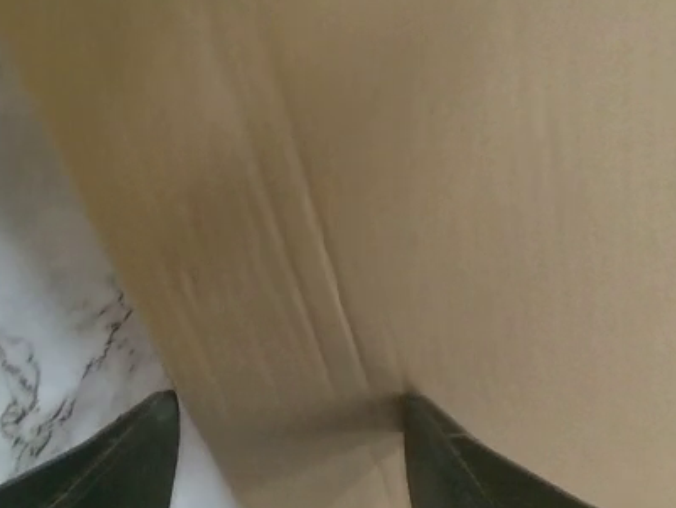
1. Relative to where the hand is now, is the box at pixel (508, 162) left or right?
For the box at pixel (508, 162), it's right.
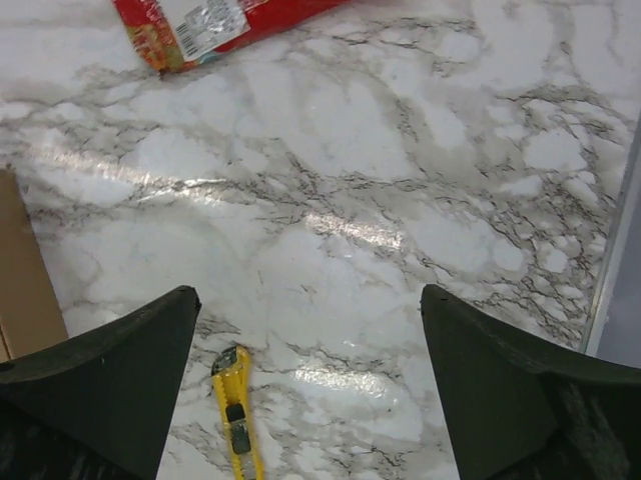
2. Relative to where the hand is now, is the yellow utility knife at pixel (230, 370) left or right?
For the yellow utility knife at pixel (230, 370), it's left.
